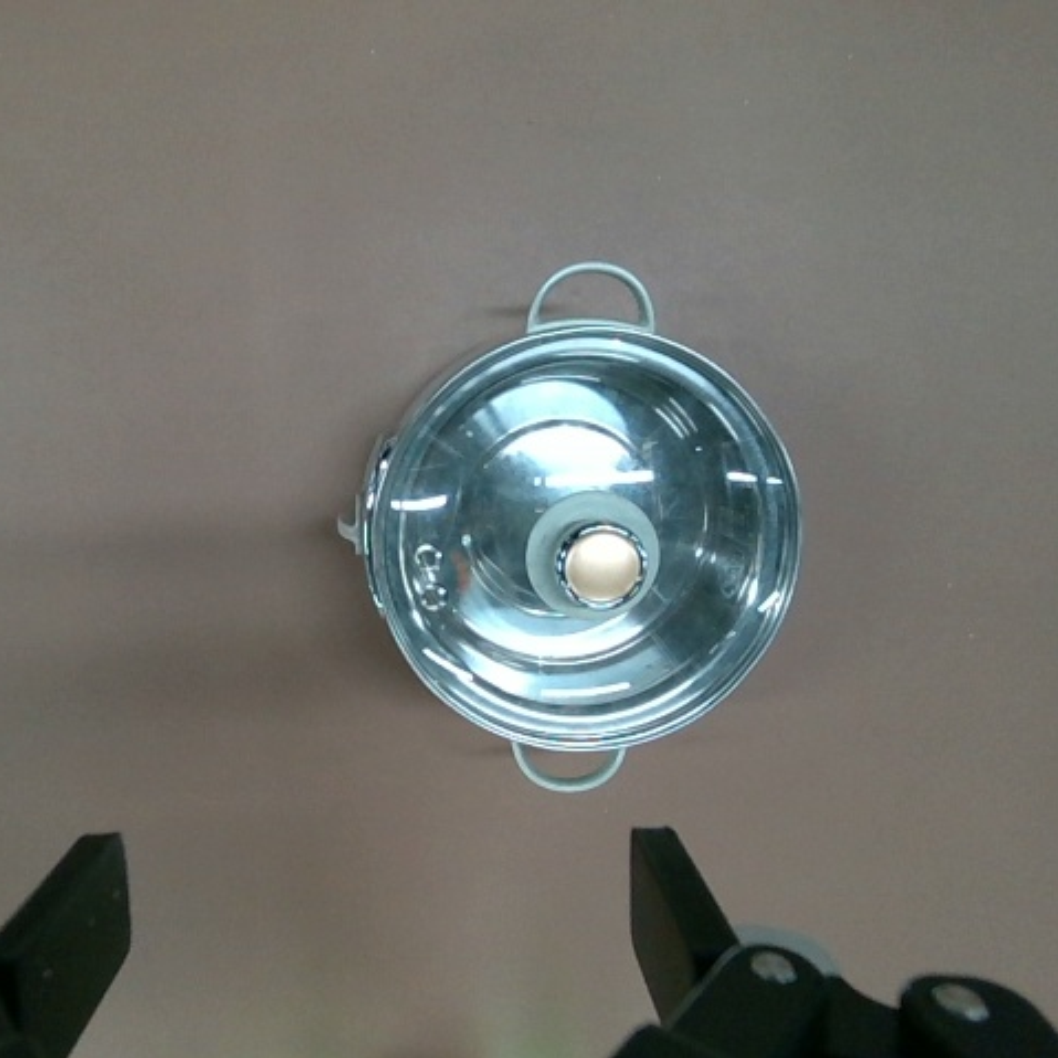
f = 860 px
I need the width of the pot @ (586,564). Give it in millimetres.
I'd say 262 mm.
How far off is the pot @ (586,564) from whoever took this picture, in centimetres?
45.1 cm.
